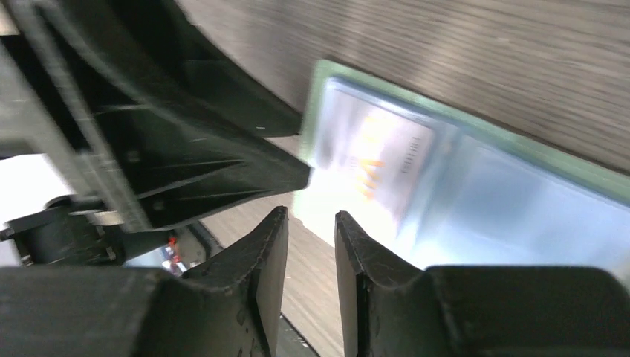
> How far does the spot at pixel column 478, row 314 lie from the point of view of this shot?
3.2 cm
> How far does the spot at pixel column 463, row 224 lie from the point of view of this shot?
13.7 cm
> How far does the spot at pixel column 595, row 111 lie from the point of view of this shot?
10.2 cm
> How far does the spot at pixel column 267, row 272 lie from the point of view of this shot?
8.8 cm
> How far does the spot at pixel column 33, row 97 lie from the point of view of this shot?
9.8 cm
> How far does the spot at pixel column 420, row 80 lie from the point of view of this shot?
13.9 cm
